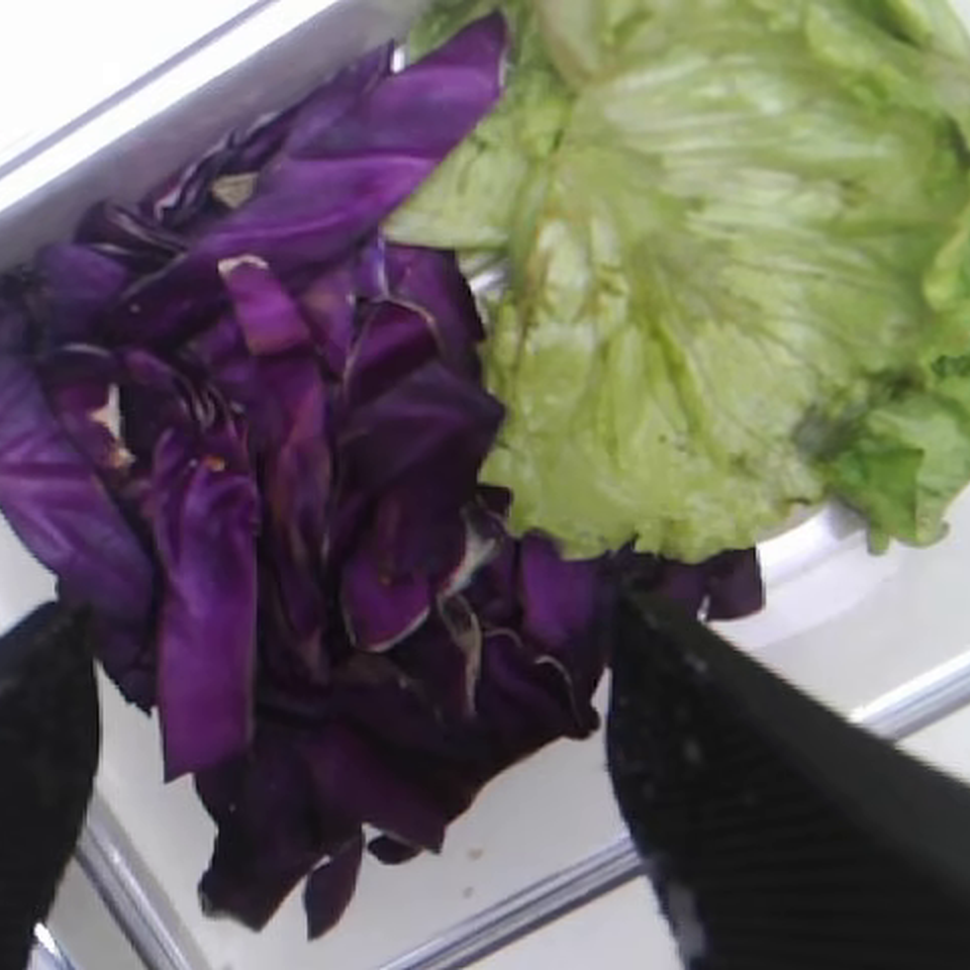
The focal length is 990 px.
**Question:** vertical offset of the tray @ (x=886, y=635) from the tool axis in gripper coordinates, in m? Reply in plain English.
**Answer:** For the arm to point straight at the tray @ (x=886, y=635), its up/down shift in the end effector's frame is 0.033 metres down.

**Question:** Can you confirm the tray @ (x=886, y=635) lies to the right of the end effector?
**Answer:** yes

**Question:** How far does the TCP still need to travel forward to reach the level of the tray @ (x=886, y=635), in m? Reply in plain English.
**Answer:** The forward offset of the tray @ (x=886, y=635) from the gripper's fingertips along the approach axis is 0.058 metres.

